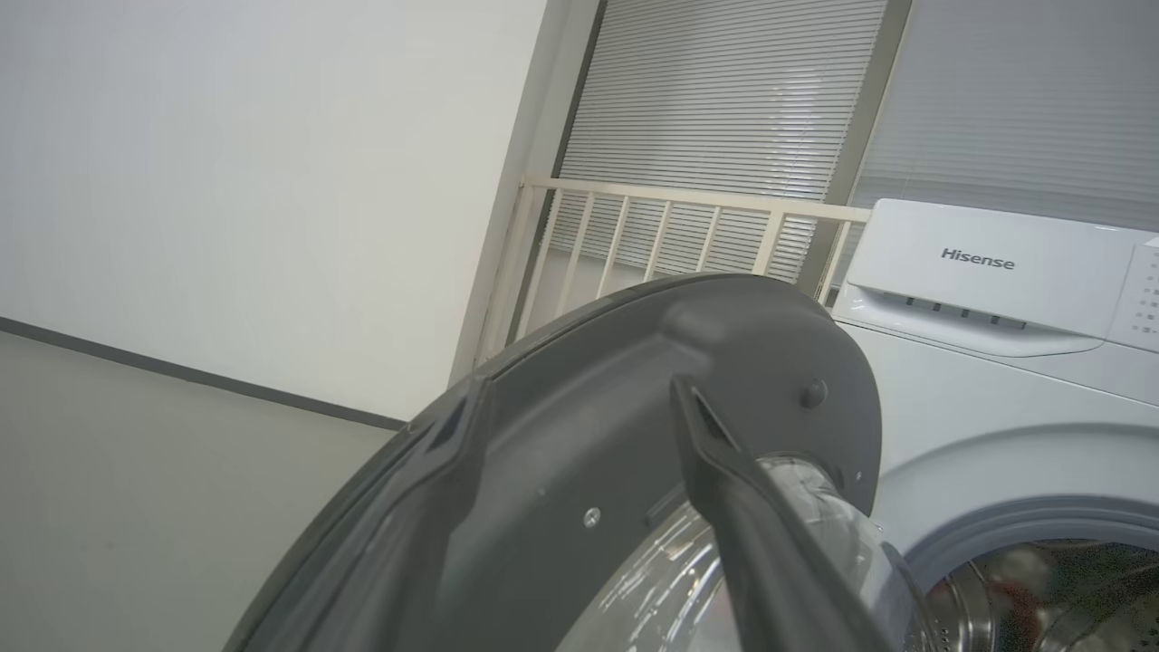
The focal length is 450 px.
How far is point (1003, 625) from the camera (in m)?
0.394
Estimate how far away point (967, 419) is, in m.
0.363
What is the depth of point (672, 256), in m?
1.288
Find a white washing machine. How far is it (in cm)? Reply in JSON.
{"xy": [996, 309], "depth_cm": 35.7}
